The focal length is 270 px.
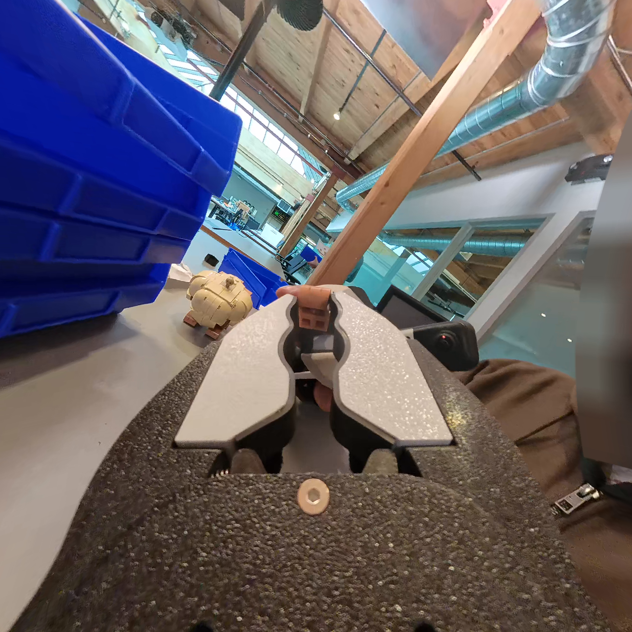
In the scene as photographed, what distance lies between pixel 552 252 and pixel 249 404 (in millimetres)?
2670

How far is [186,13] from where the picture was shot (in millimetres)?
4287

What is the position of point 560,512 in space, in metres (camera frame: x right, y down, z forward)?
(0.203, 0.163, 0.220)

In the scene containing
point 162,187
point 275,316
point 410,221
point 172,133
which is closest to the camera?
point 275,316

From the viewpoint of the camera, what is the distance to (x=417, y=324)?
87.8 cm

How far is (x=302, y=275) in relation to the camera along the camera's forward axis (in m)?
4.930

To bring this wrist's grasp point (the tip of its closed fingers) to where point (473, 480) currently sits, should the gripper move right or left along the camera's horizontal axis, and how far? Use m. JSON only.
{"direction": "right", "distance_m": 0.034}

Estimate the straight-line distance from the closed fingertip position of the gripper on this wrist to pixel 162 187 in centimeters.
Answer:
14.3

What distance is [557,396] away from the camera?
31.4 cm

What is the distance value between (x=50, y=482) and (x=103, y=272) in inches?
5.31

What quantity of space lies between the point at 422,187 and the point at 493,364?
511.0cm

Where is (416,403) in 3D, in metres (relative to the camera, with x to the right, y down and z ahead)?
(0.027, 0.024, 0.072)

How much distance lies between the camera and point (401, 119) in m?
3.883

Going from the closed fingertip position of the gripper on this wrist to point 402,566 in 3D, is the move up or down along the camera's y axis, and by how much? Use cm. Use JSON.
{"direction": "down", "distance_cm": 4.9}

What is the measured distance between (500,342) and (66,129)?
8.167 ft

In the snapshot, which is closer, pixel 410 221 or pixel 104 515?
pixel 104 515

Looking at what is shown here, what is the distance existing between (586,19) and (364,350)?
2212mm

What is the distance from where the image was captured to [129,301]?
23.7 cm

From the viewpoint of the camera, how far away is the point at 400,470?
0.209 ft

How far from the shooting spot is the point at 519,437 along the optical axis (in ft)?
0.927

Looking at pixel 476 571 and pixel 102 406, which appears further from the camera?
pixel 102 406

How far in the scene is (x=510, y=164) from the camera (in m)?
2.960

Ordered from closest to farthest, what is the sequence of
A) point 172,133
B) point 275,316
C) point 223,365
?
point 223,365 → point 275,316 → point 172,133

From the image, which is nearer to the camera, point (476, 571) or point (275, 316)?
point (476, 571)

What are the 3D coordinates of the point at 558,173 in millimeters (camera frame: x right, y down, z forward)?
(2121, -1249, 2320)

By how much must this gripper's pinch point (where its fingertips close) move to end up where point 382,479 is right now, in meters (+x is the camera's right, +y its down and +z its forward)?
(0.014, 0.042, -0.092)

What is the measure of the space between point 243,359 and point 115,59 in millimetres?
139
